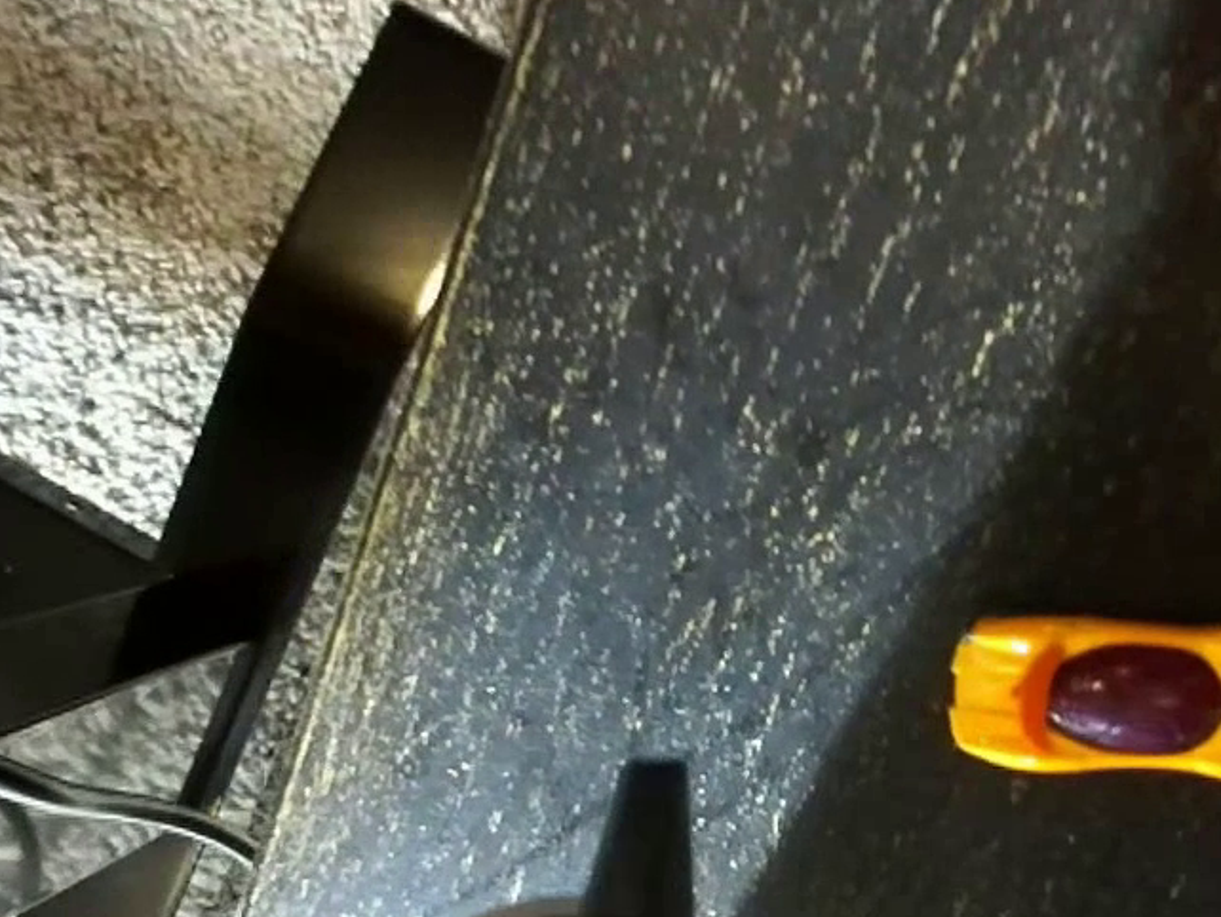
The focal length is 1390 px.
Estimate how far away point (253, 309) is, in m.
0.587
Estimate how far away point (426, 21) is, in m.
0.570
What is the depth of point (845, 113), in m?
0.268
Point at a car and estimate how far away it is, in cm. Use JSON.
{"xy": [1143, 701], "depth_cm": 26.0}
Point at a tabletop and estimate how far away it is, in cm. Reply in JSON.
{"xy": [723, 328], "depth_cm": 28.0}
